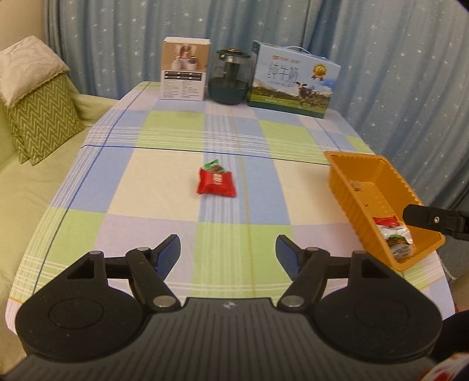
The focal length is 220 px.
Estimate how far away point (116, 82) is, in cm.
103.6
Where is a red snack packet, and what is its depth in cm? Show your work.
Position in the image: (215, 180)
Opposite edges: (199, 176), (232, 179)
Size in the image = sqrt((232 - 199)^2 + (179 - 176)^2) = 33 px
Physical size: about 5.7 cm
Depth = focal length * physical size / size in the image = 220 * 5.7 / 33 = 38.0 cm
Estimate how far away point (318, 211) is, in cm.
37.5
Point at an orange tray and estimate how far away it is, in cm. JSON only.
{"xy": [385, 193], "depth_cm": 43.2}
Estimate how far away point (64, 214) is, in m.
0.281
